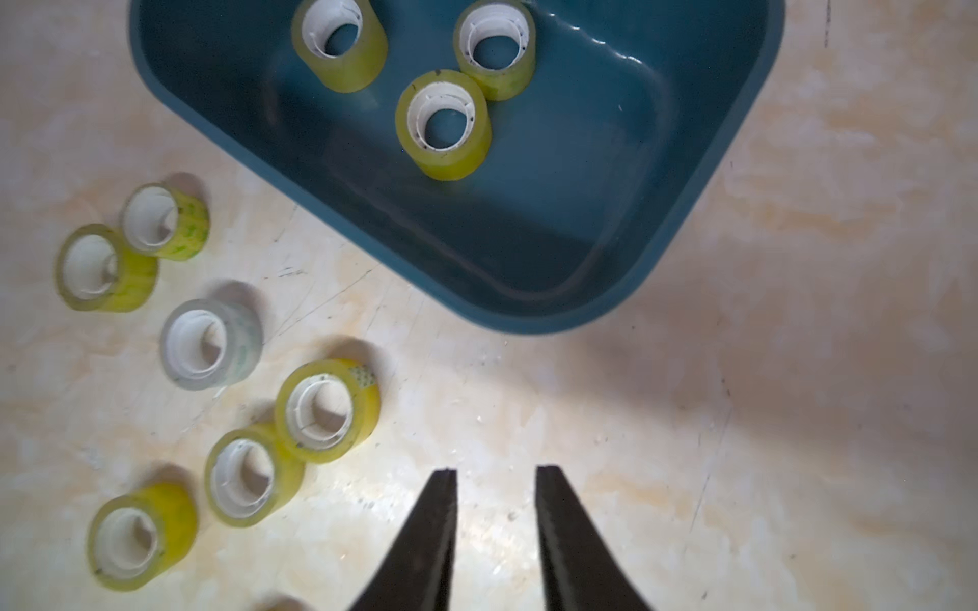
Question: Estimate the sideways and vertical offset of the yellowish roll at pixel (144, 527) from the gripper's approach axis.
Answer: Left 20.0 cm / down 10.8 cm

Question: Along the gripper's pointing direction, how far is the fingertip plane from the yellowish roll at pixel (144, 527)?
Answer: 5.8 cm

